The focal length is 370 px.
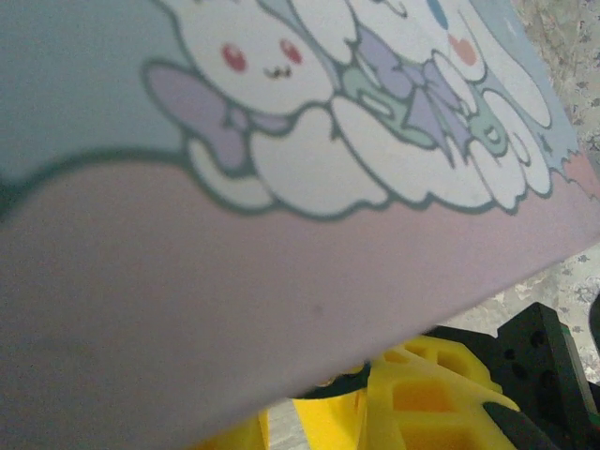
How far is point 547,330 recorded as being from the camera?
0.112 m

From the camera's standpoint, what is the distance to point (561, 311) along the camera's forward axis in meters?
0.541

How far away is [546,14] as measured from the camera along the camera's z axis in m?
0.378

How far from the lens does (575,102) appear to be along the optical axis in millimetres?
477

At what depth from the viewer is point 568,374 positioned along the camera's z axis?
108 mm

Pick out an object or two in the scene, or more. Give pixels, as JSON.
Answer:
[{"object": "padlock", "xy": [389, 377]}]

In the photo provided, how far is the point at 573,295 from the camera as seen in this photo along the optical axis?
53.5 cm
